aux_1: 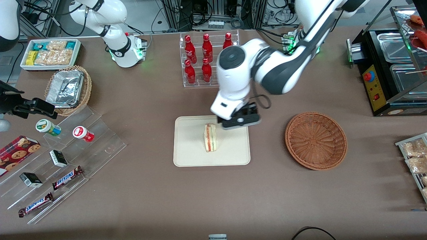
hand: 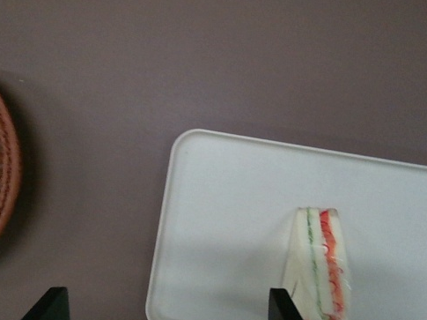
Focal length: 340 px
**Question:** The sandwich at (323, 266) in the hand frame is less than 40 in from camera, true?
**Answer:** yes

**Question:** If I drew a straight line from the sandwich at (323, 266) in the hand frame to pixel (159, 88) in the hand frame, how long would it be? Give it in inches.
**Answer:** 11.4 in

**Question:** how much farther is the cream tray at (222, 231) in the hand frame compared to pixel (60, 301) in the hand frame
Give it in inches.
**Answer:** 11.7 in

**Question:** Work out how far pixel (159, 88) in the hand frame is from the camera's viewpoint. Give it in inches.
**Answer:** 17.4 in

